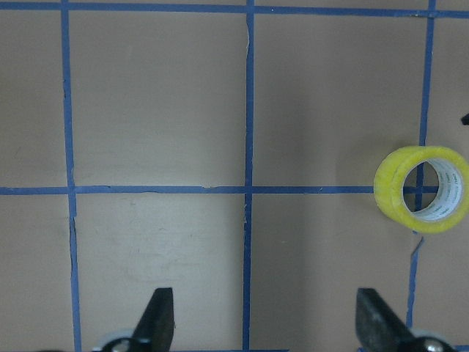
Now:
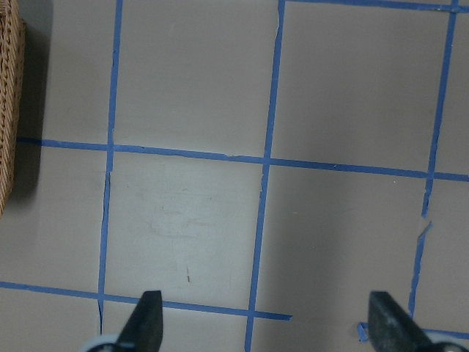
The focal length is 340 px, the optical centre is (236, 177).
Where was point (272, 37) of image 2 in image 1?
[243, 54]
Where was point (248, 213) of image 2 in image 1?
[233, 247]
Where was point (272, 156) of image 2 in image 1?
[253, 184]
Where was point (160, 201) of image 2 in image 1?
[135, 244]
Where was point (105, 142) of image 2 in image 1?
[65, 184]
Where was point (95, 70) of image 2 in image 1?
[45, 104]
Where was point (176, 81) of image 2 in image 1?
[140, 110]
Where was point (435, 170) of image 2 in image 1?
[424, 184]
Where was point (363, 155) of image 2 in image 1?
[350, 174]
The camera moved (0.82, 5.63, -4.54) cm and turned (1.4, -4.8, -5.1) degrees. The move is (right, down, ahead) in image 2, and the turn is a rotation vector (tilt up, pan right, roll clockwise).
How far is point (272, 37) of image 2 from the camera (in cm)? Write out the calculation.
Match in image 1: (243, 54)
Lens distortion: small
Without the rotation = (243, 54) rotated by (-1.4, 4.8, 5.1) degrees = (282, 65)
Disparity in y = 65 - 37 = 28 px
Pixels from centre = 65 - 177 = -112 px
Depth = (focal length · move down - pixels from centre · move ahead) / disparity = (340 · 5.63 - (-112) · (-4.54)) / 28 = (1914.2 - 508.48) / 28 = 1405.72 / 28 = 50.2 cm
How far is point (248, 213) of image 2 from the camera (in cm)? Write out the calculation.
Match in image 1: (233, 247)
Lens distortion: small
Without the rotation = (233, 247) rotated by (-1.4, 4.8, 5.1) degrees = (255, 257)
Disparity in y = 257 - 213 = 44 px
Pixels from centre = 257 - 177 = 80 px
Depth = (focal length · move down - pixels from centre · move ahead) / disparity = (340 · 5.63 - 80 · (-4.54)) / 44 = (1914.2 - (-363.2)) / 44 = 2277.4 / 44 = 51.8 cm
